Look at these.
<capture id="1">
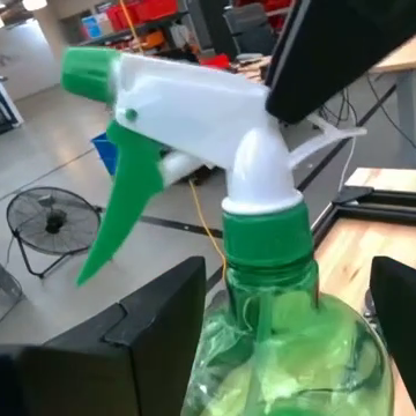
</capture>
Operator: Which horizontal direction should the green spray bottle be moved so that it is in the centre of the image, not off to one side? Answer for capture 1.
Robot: Left
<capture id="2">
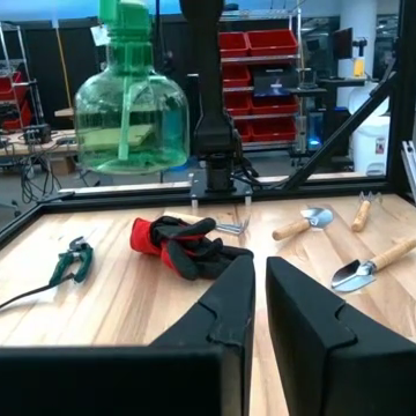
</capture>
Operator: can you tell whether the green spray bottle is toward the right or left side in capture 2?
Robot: Left
